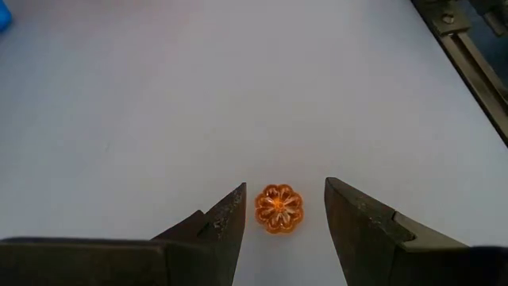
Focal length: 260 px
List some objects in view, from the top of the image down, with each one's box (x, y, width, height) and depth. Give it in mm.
1. metal rail: [413, 0, 95, 147]; 168 mm
2. orange flower-shaped object: [255, 184, 49, 50]; 119 mm

